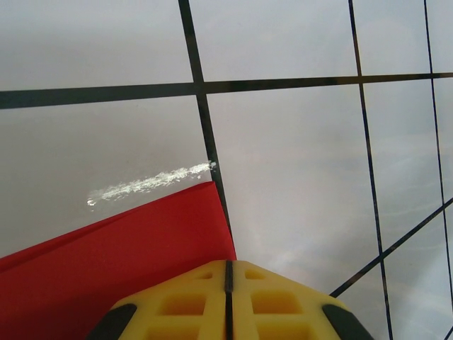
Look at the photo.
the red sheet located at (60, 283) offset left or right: left: 4.2cm
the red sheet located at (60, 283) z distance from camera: 6.9cm
